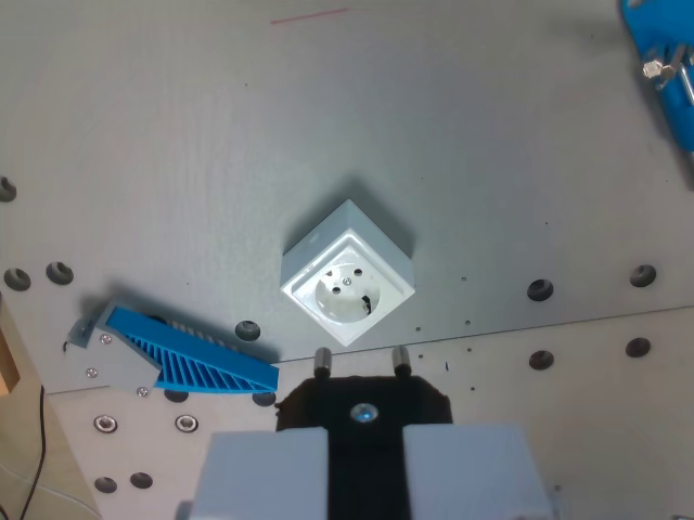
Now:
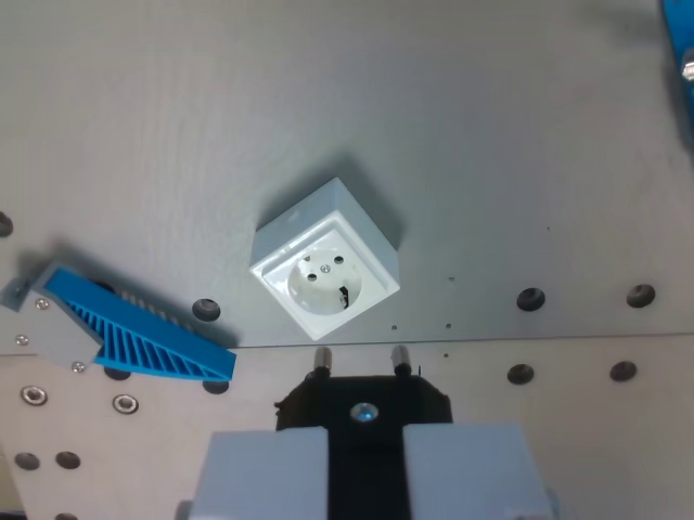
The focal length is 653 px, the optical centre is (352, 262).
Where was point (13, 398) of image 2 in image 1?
[88, 428]
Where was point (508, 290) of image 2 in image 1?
[517, 284]
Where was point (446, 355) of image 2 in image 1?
[469, 350]
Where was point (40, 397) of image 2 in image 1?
[111, 424]
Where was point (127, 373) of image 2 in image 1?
[185, 394]
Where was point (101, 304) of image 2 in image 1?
[156, 335]
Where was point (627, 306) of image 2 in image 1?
[631, 286]
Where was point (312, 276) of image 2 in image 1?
[336, 289]
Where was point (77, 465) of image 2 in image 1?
[149, 484]
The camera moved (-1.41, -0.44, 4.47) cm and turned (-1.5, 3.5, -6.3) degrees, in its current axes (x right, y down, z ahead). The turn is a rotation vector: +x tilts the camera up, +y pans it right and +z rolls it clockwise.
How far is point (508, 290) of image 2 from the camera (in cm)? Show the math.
Match in image 1: (517, 284)
Lens distortion: small
With the camera's turn undone = (517, 284) rotated by (1.5, -3.5, 6.3) degrees = (473, 282)
Parallax in x = 473 - 508 = -35 px
Pixels from centre = 473 - 352 = 121 px
Depth = (focal length * move right - pixels from centre * move ahead) / parallax = (653 * (-1.41) - 121 * 4.47) / (-35) = (-920.73 - 540.87) / (-35) = -1461.6 / (-35) = 41.8 cm
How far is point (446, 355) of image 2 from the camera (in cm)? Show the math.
Match in image 1: (469, 350)
Lens distortion: small
With the camera's turn undone = (469, 350) rotated by (1.5, -3.5, 6.3) degrees = (419, 342)
Parallax in x = 419 - 446 = -27 px
Pixels from centre = 419 - 352 = 67 px
Depth = (focal length * move right - pixels from centre * move ahead) / parallax = (653 * (-1.41) - 67 * 4.47) / (-27) = (-920.73 - 299.49) / (-27) = -1220.22 / (-27) = 45.2 cm
